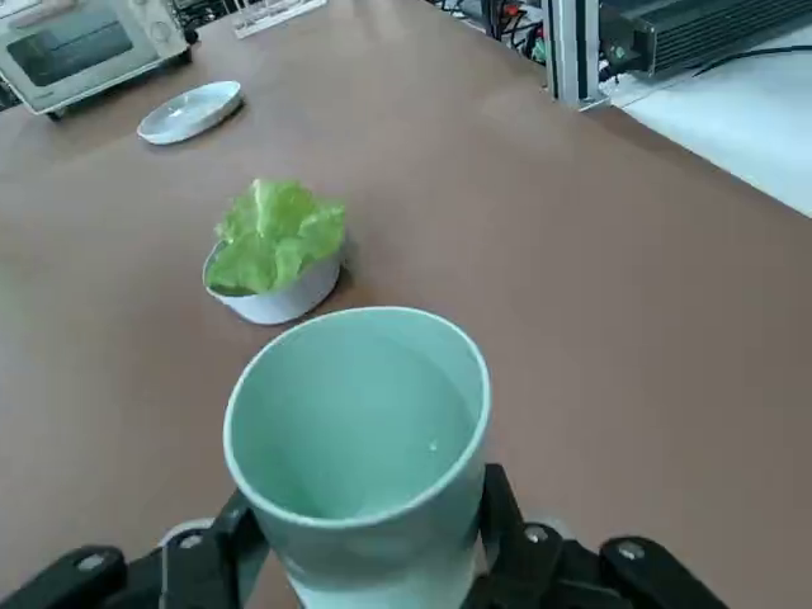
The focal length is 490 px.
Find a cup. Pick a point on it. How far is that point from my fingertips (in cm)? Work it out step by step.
Where the fingertips would meet: at (380, 478), depth: about 15.6 cm
Cup: at (353, 430), depth: about 16.4 cm
Ahead = object depth - fingertip depth = 16.4 - 15.6 = 0.8 cm
Right of the fingertips: about -1.0 cm
Down from the fingertips: about -1.3 cm
Straight-line distance = sqrt(ahead^2 + right^2 + down^2) = sqrt(0.8^2 + (-1.0)^2 + (-1.3)^2) = 1.8 cm
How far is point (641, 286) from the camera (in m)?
0.339
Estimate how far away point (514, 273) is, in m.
0.380
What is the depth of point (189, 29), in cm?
117.2
